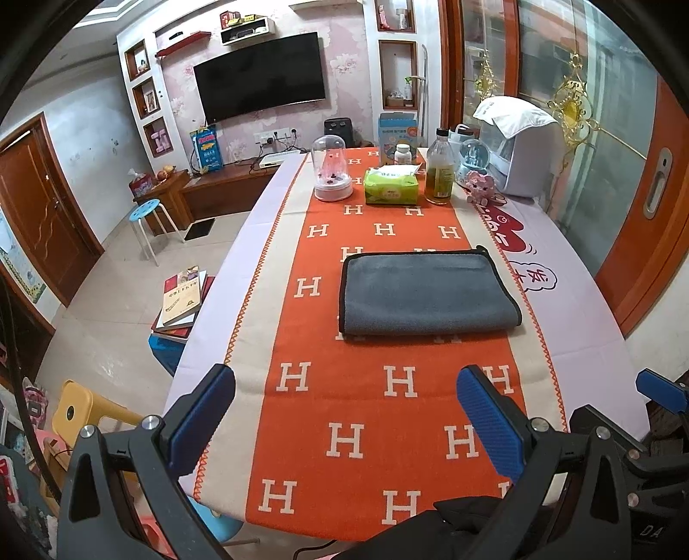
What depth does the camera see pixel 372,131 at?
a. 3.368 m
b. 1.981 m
b
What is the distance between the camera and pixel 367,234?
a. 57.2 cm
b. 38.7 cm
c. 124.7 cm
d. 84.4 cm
a
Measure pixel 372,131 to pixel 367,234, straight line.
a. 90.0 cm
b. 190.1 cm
b
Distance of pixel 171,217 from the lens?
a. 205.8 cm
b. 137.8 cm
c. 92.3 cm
a
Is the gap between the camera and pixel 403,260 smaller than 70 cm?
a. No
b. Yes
b
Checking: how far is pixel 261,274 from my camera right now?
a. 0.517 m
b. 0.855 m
a
